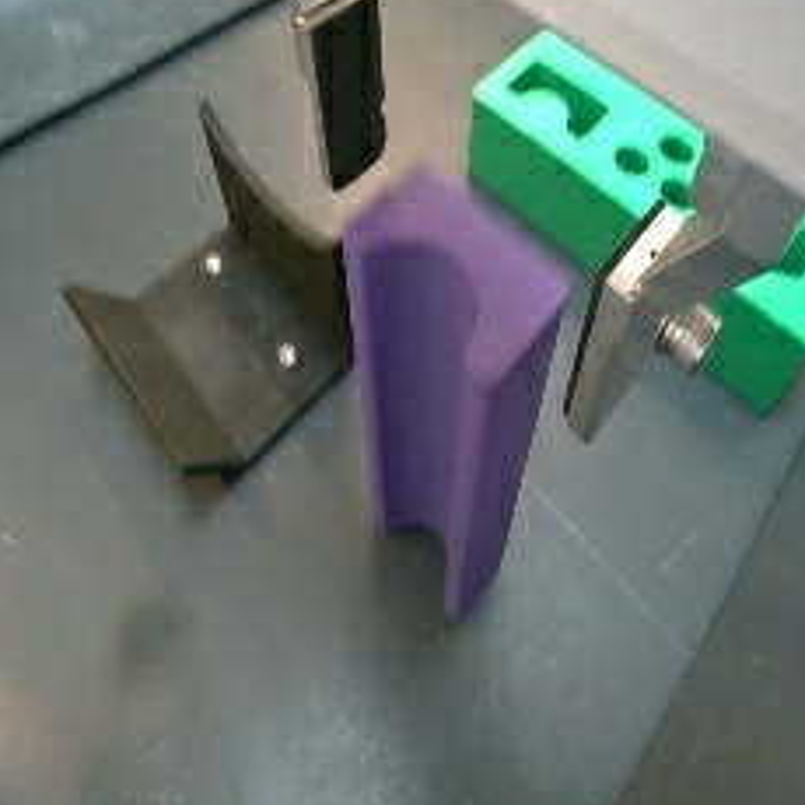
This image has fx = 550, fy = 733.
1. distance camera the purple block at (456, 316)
Close to 167 millimetres.
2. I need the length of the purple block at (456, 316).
It comes to about 144 millimetres.
